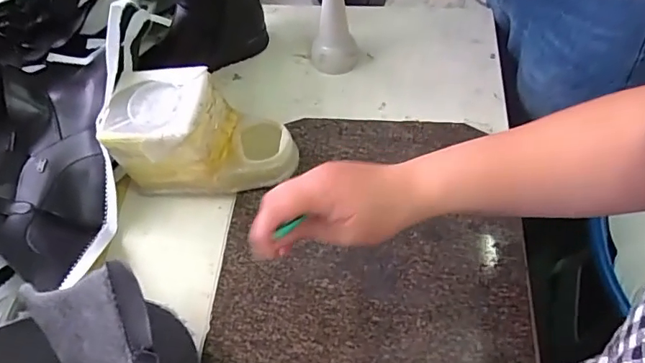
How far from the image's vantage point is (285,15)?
0.806m

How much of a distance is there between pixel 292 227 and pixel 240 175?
0.251m

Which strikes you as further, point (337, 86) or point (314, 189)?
point (337, 86)

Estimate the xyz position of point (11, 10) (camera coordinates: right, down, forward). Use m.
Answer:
(-0.467, -0.256, 0.729)

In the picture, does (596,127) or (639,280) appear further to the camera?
(639,280)

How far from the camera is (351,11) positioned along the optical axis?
2.593 feet

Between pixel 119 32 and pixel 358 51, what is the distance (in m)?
0.331

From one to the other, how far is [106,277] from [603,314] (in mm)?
1029

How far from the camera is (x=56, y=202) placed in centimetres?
61.2

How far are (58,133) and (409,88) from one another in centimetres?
48.1

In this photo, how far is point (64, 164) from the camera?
0.618 meters

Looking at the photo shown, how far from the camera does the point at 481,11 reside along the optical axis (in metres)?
0.799

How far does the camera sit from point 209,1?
2.137 feet

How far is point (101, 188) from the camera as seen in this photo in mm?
615

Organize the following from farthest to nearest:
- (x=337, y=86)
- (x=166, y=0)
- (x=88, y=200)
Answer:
(x=166, y=0) > (x=337, y=86) > (x=88, y=200)

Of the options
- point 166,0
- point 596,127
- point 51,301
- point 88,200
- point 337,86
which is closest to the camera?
point 596,127

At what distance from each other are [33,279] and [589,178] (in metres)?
0.543

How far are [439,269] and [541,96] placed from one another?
1.013 ft

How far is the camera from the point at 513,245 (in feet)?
1.829

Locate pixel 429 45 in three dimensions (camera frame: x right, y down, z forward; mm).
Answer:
(167, -211, 757)

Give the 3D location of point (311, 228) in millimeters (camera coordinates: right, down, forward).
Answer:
(-8, 35, 360)

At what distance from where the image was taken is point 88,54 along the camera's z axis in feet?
2.431

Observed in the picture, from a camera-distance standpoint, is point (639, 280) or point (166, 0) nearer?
point (639, 280)
